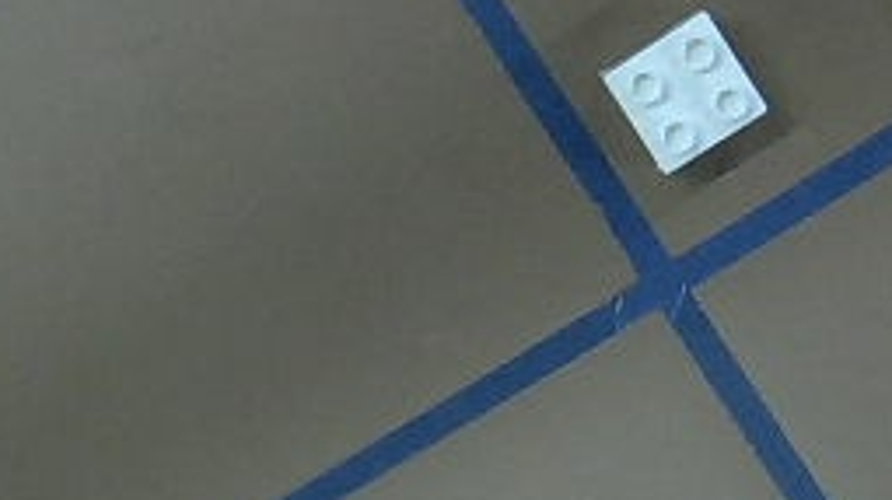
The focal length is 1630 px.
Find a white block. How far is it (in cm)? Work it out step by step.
Location: (683, 92)
Edge pixels: (633, 126), (736, 60)
Size in the image = √((736 - 633)² + (126 - 60)²) = 122 px
Real size ≈ 3.1 cm
Distance from the camera = focal length × real size / size in the image = 1630 × 3.1 / 122 = 41.4 cm
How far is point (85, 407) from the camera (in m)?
0.495
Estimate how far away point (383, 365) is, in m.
0.480
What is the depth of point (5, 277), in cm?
48.9
